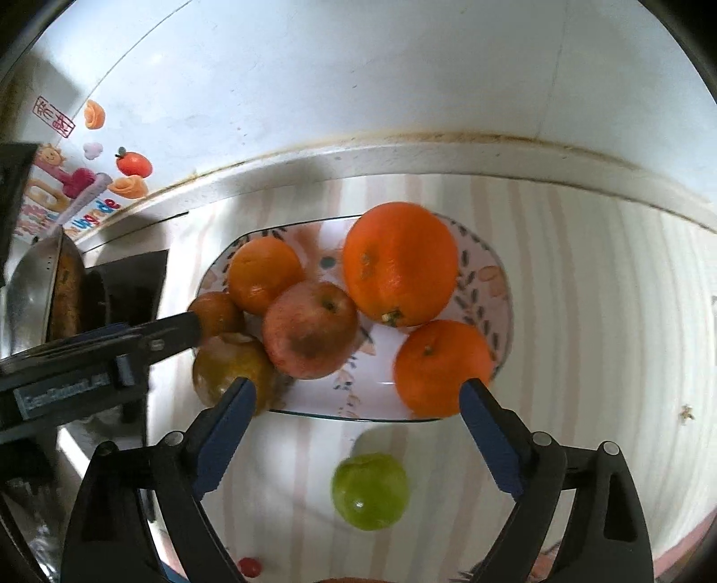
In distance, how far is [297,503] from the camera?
0.201m

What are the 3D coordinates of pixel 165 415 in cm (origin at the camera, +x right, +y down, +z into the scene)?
(-23.2, 13.3, 25.8)

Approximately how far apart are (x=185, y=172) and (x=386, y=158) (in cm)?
24.3

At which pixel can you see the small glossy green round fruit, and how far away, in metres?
(370, 491), 0.150 metres

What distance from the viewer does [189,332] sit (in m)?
0.126

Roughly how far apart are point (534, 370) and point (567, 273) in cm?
9.3

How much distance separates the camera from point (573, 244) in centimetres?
19.7

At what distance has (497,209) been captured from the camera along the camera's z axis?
22.3 cm

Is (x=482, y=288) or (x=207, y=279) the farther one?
(x=207, y=279)

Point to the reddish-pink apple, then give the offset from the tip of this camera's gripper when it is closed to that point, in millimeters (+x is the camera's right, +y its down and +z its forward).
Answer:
(311, 329), offset (-29, -22, 40)

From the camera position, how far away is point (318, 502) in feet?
0.648

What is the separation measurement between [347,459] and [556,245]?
0.252 m

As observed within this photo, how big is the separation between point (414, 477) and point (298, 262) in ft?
0.645

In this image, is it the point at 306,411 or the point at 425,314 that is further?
the point at 306,411

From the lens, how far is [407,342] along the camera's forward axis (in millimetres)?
170

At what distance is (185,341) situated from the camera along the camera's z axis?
0.121 m

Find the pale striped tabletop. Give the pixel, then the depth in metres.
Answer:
(582, 314), 0.182 metres

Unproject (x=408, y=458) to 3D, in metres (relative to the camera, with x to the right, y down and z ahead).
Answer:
(0.041, 0.120, 0.192)

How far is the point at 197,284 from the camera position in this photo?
0.940 ft

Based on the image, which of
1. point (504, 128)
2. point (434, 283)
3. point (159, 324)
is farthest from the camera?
point (504, 128)
